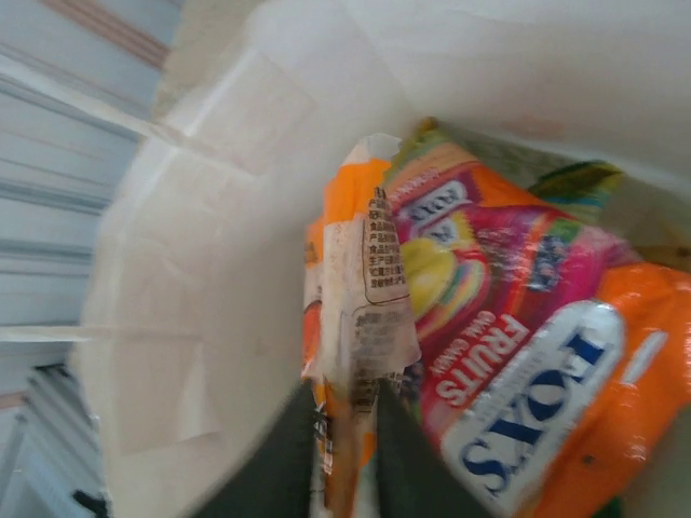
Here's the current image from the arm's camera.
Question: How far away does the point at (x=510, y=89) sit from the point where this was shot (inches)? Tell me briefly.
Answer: In camera coordinates, the point at (x=510, y=89) has a depth of 6.2 in.

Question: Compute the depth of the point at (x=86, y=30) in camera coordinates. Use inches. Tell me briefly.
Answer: Looking through the camera, the point at (x=86, y=30) is about 19.8 in away.

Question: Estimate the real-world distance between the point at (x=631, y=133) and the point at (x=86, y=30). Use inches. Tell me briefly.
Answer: distance from the point at (x=631, y=133) to the point at (x=86, y=30) is roughly 23.0 in

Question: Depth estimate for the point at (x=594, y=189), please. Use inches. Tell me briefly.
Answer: The point at (x=594, y=189) lies at roughly 7.6 in from the camera.

